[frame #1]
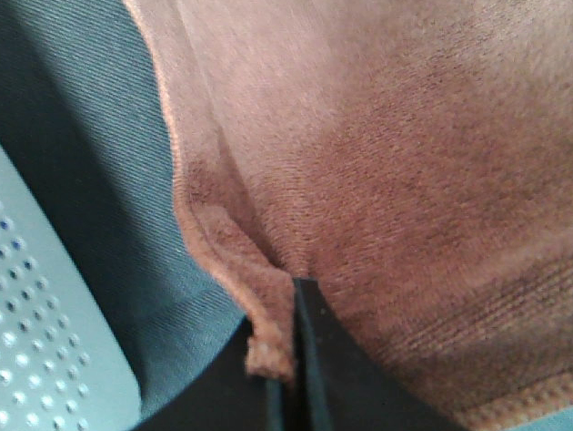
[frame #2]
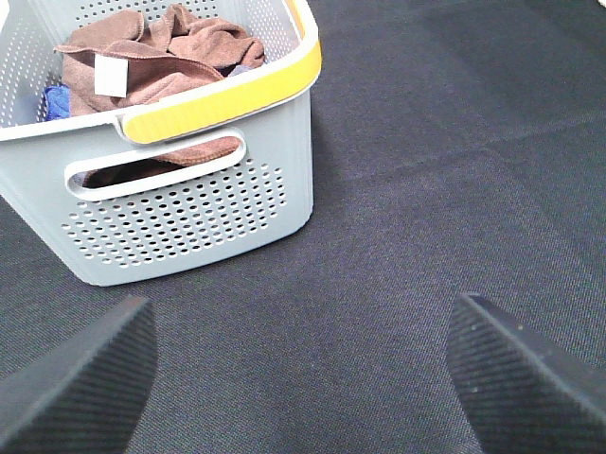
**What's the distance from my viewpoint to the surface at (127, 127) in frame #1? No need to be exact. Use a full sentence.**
The surface at (127, 127) in frame #1 sits 216 mm from the camera.

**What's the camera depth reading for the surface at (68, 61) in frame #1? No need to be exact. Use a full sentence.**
The surface at (68, 61) in frame #1 appears at a camera distance of 209 mm.

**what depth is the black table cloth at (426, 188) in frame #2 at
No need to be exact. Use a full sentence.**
Measured from the camera, the black table cloth at (426, 188) in frame #2 is 475 mm away.

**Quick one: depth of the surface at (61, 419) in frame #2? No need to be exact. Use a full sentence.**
In camera coordinates, the surface at (61, 419) in frame #2 has a depth of 76 mm.

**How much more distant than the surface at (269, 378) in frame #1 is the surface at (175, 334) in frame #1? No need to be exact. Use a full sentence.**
The offset in depth of the surface at (175, 334) in frame #1 relative to the surface at (269, 378) in frame #1 is 175 mm.

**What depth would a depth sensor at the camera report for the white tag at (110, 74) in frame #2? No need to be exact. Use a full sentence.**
In camera coordinates, the white tag at (110, 74) in frame #2 has a depth of 414 mm.

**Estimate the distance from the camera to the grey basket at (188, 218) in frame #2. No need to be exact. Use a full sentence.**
The camera sees the grey basket at (188, 218) in frame #2 at a depth of 372 mm.

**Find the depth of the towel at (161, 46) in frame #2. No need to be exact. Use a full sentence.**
The camera depth at the towel at (161, 46) in frame #2 is 584 mm.

